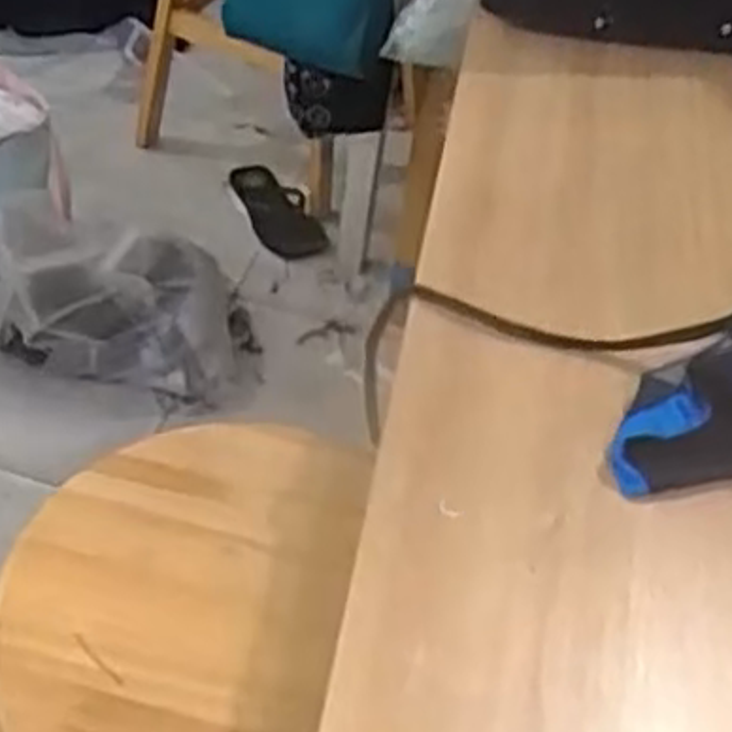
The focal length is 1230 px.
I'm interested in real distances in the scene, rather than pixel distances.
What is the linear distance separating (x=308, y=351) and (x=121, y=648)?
105.3 centimetres

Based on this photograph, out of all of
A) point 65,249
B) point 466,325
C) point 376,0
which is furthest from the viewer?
point 65,249

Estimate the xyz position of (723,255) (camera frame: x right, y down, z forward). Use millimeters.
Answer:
(213, -67, 751)

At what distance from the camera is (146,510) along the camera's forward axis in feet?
2.484

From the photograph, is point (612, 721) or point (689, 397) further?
point (689, 397)

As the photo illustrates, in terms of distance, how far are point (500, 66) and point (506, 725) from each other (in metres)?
0.524

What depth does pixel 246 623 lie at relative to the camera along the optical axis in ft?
2.326

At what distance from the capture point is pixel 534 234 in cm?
76.1

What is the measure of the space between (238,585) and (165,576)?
0.044 meters

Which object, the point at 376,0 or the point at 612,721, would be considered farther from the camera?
the point at 376,0

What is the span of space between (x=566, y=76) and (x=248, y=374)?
823 millimetres

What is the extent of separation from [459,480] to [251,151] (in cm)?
159.9

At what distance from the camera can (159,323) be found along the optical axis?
5.124ft

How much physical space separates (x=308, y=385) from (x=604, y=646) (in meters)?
1.116

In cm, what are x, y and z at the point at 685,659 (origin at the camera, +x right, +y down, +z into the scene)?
(13.7, 12.5, 55.5)

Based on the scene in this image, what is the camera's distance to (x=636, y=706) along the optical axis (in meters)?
0.537

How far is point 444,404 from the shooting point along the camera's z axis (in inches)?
24.97

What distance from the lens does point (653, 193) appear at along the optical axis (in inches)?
31.12

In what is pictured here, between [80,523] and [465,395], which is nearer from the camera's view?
[465,395]

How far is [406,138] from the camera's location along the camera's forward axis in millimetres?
1879

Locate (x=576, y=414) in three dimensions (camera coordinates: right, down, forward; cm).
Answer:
(10.6, 2.4, 64.1)

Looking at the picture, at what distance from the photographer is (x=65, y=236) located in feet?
5.314

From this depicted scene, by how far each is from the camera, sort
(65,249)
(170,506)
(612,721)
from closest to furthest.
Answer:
(612,721)
(170,506)
(65,249)
